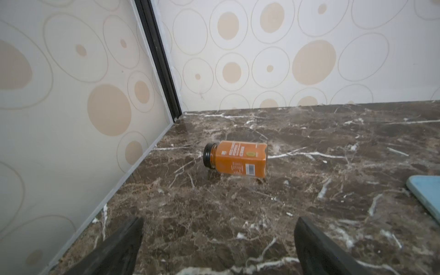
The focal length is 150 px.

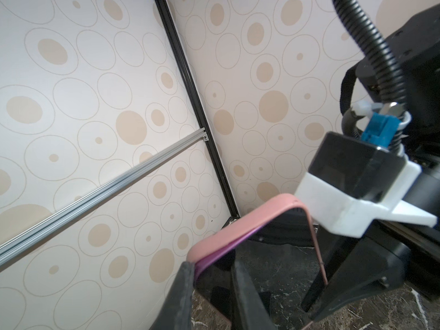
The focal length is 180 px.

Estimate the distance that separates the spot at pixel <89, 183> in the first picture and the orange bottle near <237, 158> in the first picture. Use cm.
The distance is about 28.6 centimeters.

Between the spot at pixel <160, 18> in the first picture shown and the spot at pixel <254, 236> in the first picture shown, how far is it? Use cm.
Around 54.1 centimeters.

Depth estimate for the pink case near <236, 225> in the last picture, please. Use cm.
Maybe 9.7 centimeters.

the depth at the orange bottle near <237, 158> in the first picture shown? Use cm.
24.3 centimeters, roughly.

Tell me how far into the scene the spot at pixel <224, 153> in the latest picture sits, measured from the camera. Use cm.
Maybe 87.7 centimeters.

